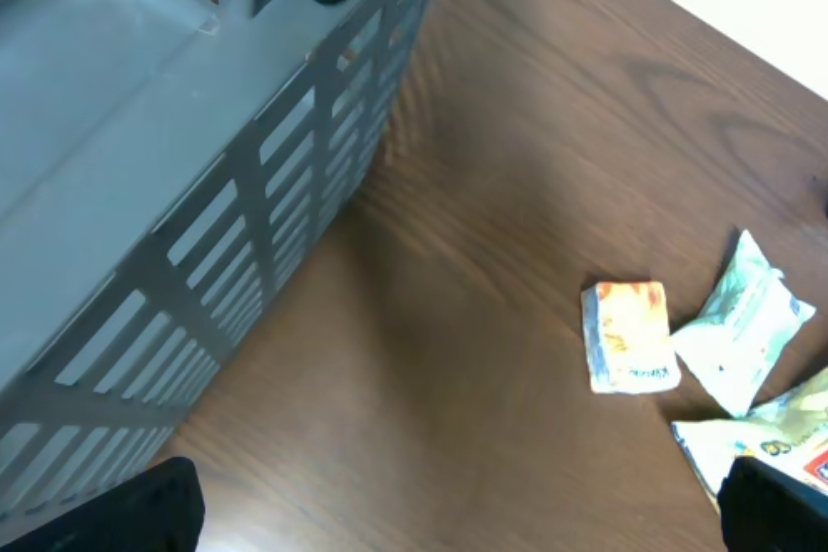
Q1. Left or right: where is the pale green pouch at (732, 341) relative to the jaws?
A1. right

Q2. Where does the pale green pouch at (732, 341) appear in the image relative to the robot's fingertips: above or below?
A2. above

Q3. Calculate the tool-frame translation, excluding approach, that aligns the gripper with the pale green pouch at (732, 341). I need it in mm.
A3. 190 mm right and 118 mm down

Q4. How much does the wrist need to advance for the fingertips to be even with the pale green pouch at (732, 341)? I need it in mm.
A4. 251 mm

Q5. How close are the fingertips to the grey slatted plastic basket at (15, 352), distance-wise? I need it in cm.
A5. 7.1 cm

